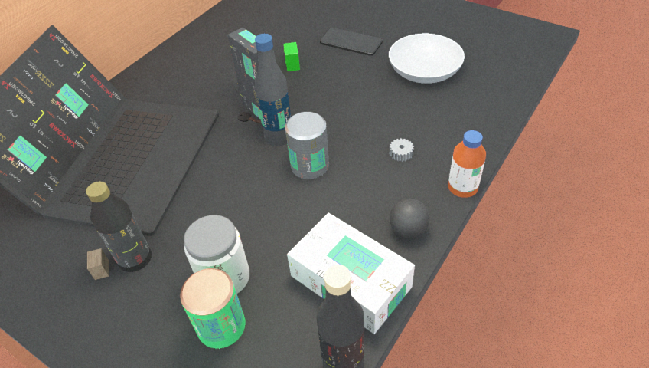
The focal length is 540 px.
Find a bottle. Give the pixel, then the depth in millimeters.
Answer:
(118,228), 828 millimeters

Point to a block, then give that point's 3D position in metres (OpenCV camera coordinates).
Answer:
(291, 57), at (-0.074, -0.287, 1.229)

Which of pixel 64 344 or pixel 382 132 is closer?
pixel 64 344

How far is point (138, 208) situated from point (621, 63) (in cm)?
238.4

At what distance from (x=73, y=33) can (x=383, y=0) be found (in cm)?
76.8

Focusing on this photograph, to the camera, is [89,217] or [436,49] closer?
[89,217]

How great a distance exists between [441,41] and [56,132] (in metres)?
0.844

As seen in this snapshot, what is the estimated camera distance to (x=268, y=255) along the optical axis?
916mm

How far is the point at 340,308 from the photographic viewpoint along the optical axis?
63.7cm

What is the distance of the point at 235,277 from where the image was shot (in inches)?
32.90

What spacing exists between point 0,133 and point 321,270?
62.6 cm

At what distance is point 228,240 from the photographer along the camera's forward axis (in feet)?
2.607

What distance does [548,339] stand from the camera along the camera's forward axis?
165.0 centimetres

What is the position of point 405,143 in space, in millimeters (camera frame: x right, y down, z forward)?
(157, -78, 1052)

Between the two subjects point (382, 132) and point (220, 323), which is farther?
point (382, 132)

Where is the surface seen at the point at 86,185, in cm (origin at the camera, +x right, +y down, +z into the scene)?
(-45.2, 0.4, 103.0)

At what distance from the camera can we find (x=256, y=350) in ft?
2.638

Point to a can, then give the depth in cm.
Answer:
[213,307], 73.1 cm

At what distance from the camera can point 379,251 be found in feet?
2.733

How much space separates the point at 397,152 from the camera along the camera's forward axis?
103.7cm
